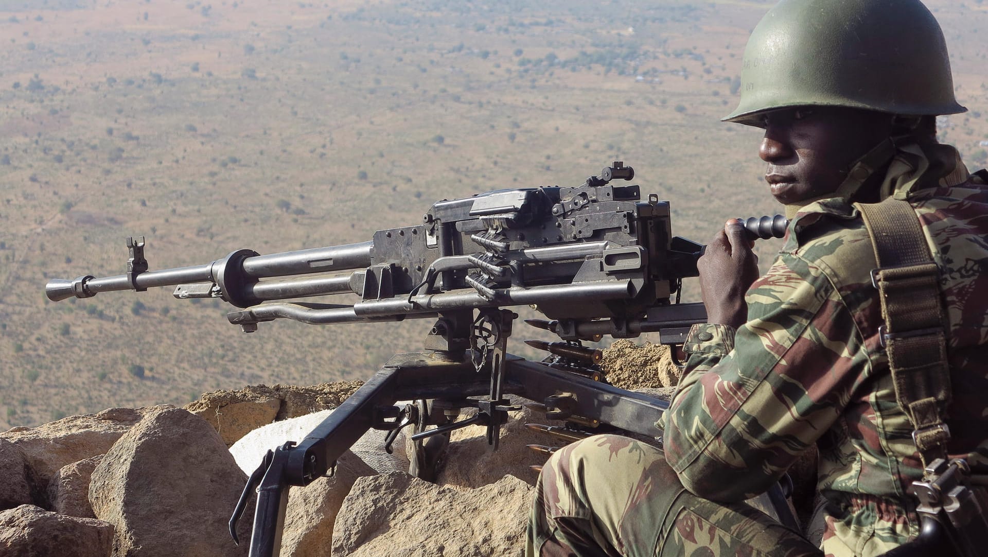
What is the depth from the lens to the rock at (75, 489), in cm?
491.0
